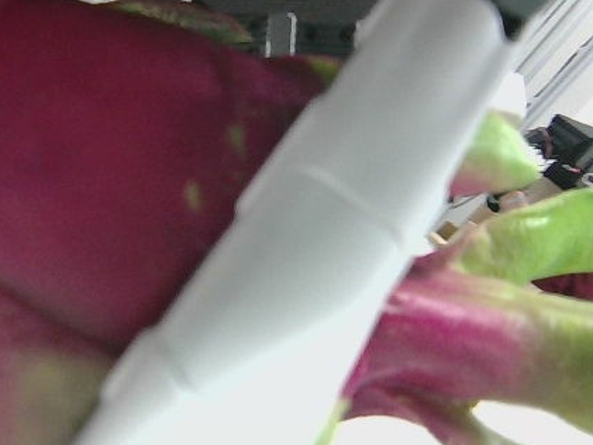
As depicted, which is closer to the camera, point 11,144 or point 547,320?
point 11,144

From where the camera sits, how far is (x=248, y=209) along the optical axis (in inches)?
3.07

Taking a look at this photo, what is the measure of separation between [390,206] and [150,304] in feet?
0.102

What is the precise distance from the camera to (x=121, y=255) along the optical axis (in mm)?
79

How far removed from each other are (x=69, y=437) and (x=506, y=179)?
0.084m

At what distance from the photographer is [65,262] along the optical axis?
0.078 m

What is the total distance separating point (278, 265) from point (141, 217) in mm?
20

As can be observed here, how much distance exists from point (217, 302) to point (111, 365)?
0.059 feet

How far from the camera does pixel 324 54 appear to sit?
0.450 ft

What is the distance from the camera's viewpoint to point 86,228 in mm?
79

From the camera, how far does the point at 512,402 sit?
0.362ft

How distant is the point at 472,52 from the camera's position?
3.02 inches

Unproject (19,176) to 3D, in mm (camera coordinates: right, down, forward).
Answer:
(-34, -6, 78)

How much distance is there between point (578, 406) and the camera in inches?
4.30

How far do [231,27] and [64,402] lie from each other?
72mm

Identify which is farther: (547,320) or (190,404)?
(547,320)

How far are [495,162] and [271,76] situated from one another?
0.048 metres

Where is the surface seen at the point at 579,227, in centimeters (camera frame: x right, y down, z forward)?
(6.0, 0.1, 14.4)

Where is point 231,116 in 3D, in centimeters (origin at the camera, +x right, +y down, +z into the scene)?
(-0.8, -1.4, 8.4)

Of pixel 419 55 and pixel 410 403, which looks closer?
pixel 419 55

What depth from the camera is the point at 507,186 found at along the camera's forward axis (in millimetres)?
121
